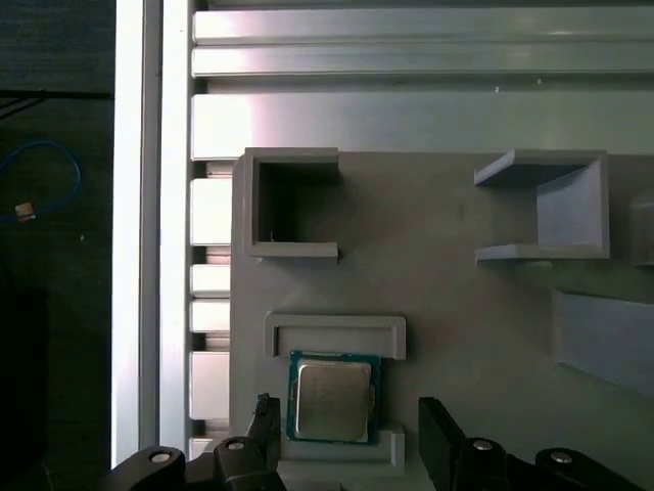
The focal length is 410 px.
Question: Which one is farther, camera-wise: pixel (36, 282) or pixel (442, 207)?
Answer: Pixel (36, 282)

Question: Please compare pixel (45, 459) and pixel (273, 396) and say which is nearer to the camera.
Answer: Pixel (273, 396)

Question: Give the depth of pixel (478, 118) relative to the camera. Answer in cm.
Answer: 18.5 cm

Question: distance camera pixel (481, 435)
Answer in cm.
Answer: 17.5 cm

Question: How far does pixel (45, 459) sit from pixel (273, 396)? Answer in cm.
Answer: 123.2 cm

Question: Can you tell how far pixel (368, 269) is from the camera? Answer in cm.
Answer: 17.8 cm

